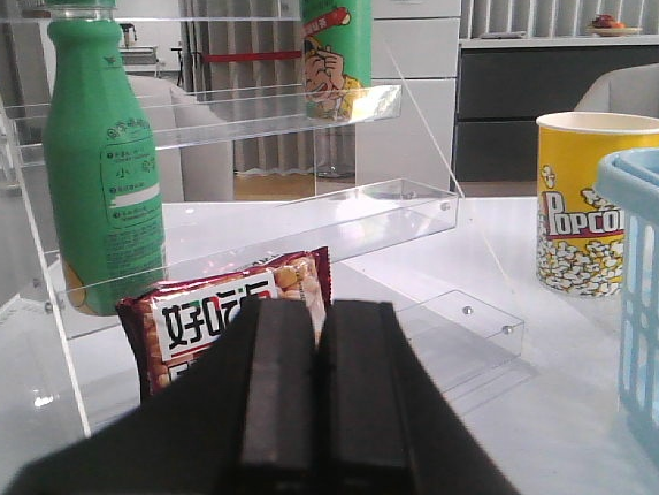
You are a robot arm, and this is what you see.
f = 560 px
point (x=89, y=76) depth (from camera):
32.5 cm
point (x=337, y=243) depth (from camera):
44.9 cm
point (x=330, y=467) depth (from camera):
7.0 cm
